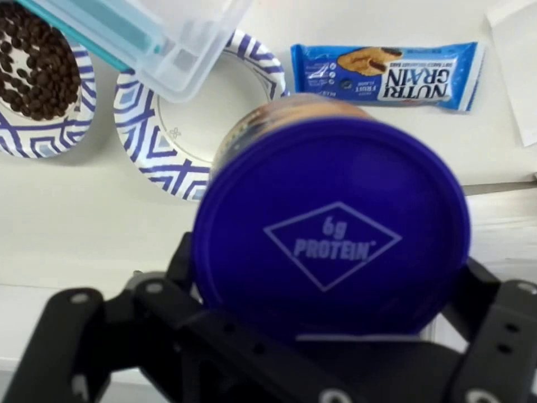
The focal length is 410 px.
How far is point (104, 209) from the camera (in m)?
0.43
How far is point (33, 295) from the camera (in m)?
0.51
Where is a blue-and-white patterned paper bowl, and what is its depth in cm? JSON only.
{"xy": [172, 133], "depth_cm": 37.1}
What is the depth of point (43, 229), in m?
0.46
